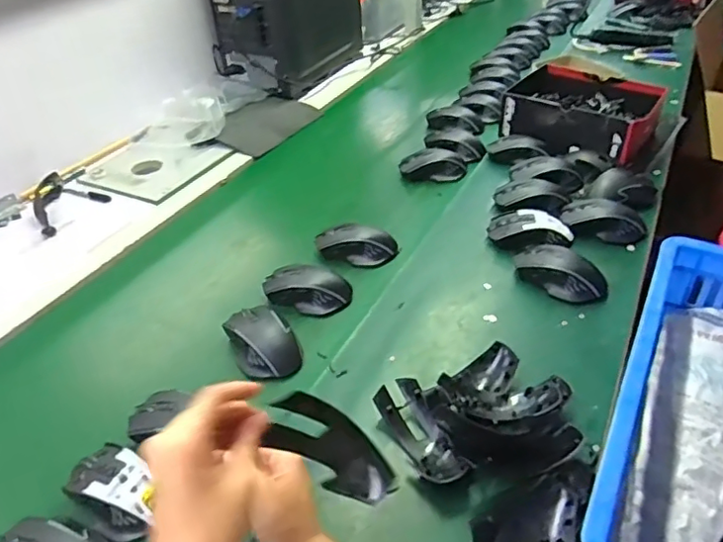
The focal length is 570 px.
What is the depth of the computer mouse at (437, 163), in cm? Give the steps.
Opposite edges: (398, 165), (467, 165)
Actual span ~ 12.1 cm
Span in the image = 467 - 398 = 69 px
Depth = focal length * actual span / span in the image = 570 * 12.1 / 69 = 100.0 cm
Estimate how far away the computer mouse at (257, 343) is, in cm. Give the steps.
Opposite edges: (249, 308), (280, 380)
Actual span ~ 9.5 cm
Span in the image = sqrt((280 - 249)**2 + (380 - 308)**2) = 78 px
Depth = focal length * actual span / span in the image = 570 * 9.5 / 78 = 69.4 cm
